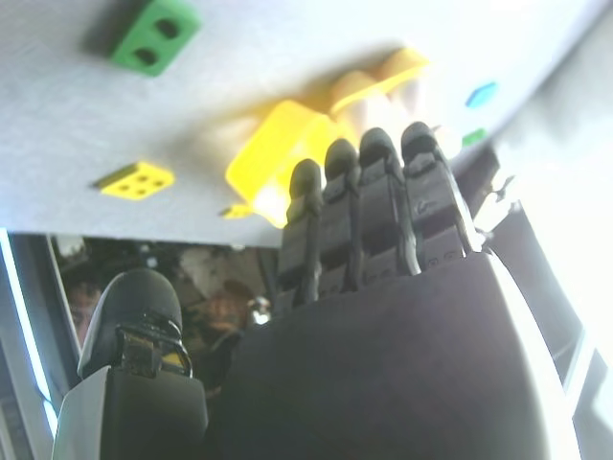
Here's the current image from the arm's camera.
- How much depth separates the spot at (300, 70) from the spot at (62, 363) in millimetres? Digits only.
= 192
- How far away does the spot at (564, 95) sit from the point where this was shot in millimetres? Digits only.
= 468
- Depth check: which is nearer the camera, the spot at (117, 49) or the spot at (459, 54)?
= spot at (117, 49)
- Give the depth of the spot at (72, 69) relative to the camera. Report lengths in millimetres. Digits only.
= 147
